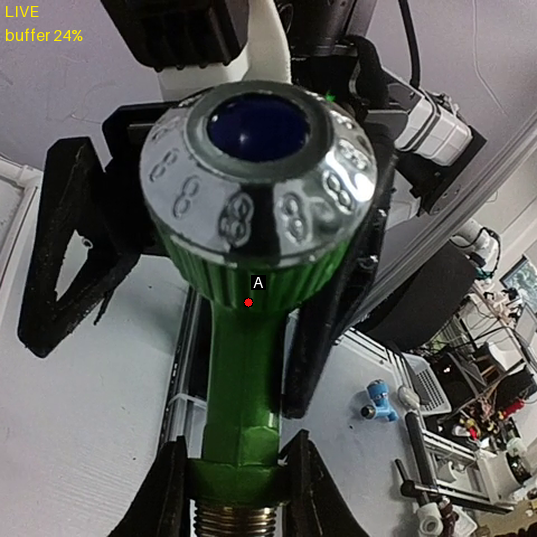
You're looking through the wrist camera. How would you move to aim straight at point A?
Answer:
Right by 0.001 metres and up by 0.045 metres.
